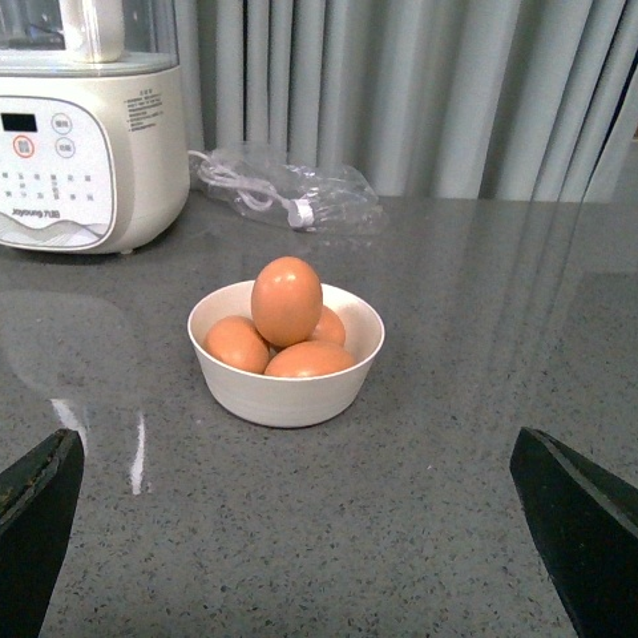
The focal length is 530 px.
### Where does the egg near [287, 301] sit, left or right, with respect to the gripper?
Right, that's it.

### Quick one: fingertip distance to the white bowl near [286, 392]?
Estimated at 18.5 centimeters.

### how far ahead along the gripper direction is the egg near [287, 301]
19.0 centimeters ahead.

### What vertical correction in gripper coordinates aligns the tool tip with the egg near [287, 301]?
You'd move 6.8 centimeters down.

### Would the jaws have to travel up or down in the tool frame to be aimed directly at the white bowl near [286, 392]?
Move the gripper down.

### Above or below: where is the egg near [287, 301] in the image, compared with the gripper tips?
The egg near [287, 301] appears above the gripper tips in the image.

